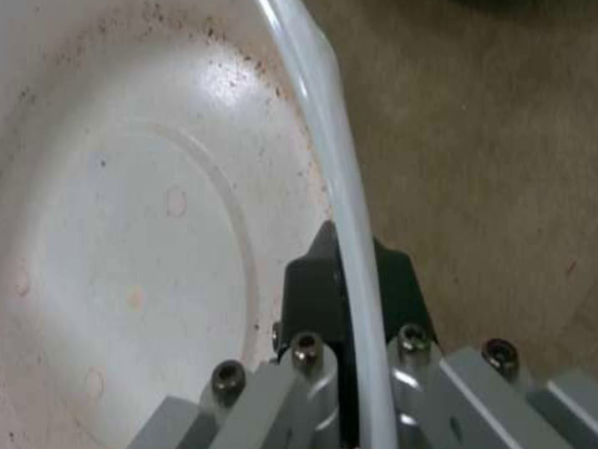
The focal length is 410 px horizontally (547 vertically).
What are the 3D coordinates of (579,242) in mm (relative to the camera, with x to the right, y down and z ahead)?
(432, 21, 620)

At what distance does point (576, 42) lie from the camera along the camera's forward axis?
2.006ft

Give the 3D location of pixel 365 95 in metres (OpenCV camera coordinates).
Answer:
(0.120, -0.175, 0.738)

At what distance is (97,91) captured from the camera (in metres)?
0.180

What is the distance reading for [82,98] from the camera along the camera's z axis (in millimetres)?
181

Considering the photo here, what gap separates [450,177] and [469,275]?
12.6 cm

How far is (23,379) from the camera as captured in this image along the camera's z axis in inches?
7.33

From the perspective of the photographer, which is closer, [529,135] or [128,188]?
[128,188]

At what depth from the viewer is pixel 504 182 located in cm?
65.8

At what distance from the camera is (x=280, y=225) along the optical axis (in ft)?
0.532

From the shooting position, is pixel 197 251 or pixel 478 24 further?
pixel 478 24

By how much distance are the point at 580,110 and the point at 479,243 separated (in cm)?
21.2

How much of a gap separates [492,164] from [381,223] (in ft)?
0.646

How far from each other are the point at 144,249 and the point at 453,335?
0.618 m

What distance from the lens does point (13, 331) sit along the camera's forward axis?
0.188m

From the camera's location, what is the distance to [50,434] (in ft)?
0.602

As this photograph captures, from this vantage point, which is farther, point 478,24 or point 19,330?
point 478,24

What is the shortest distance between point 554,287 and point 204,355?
637mm

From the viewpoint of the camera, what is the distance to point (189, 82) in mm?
170

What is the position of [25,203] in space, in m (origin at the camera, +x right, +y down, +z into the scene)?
(-0.125, -0.007, 0.187)

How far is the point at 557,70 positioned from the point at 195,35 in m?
0.653
